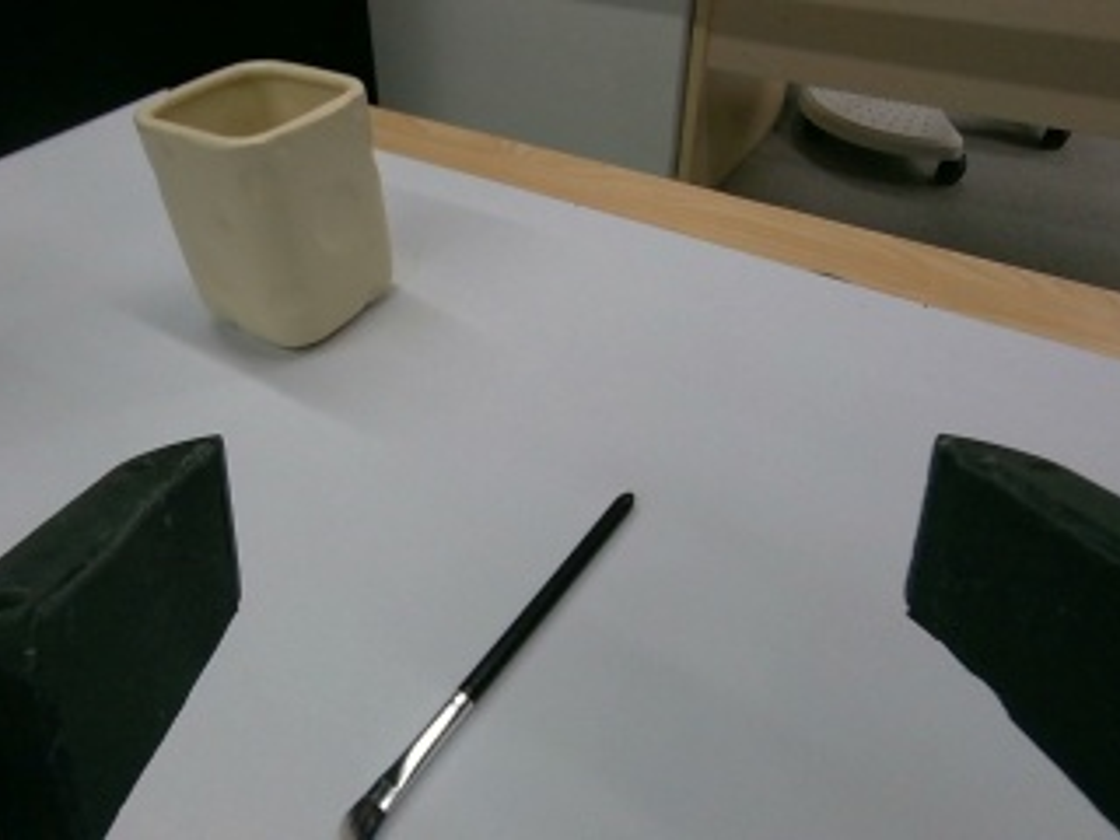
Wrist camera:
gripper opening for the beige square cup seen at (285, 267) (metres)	0.096
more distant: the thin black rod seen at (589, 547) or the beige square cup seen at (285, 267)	beige square cup
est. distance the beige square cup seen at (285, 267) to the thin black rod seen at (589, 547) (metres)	0.179
